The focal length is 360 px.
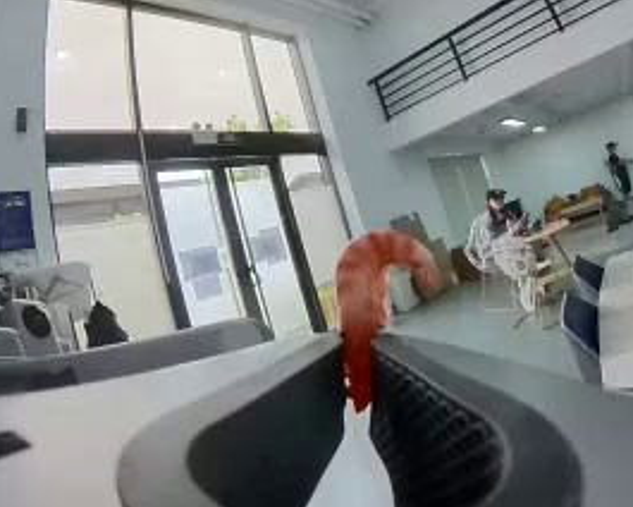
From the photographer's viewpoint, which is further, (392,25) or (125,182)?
(392,25)

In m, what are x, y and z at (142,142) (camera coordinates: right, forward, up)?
(-1.766, 3.351, 1.033)

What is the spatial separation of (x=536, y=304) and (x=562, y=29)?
3393 mm

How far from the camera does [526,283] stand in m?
2.984

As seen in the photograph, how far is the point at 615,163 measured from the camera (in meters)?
5.694

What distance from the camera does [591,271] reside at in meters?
1.279

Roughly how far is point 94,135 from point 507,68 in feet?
16.131

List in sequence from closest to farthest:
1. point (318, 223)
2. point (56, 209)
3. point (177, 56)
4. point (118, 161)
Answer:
1. point (56, 209)
2. point (118, 161)
3. point (177, 56)
4. point (318, 223)

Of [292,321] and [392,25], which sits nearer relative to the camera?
[292,321]

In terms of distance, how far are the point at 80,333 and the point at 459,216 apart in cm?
600.1

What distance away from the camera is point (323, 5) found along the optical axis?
4.674 metres

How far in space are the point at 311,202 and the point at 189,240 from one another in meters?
1.763

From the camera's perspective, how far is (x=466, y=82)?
14.305ft

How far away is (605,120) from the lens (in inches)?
220.44

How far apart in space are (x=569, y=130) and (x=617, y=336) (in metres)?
7.557

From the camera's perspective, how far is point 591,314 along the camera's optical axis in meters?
0.975

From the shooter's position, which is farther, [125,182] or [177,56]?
[177,56]

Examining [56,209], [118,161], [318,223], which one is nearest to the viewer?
[56,209]

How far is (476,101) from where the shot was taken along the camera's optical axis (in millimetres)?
4334

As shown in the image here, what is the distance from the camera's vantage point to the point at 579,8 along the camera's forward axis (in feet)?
10.015

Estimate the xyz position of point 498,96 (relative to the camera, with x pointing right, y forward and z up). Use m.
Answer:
(2.429, 4.098, 2.028)

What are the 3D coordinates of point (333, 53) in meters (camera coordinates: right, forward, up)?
(0.203, 5.030, 3.087)

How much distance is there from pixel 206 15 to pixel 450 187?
504.0 cm
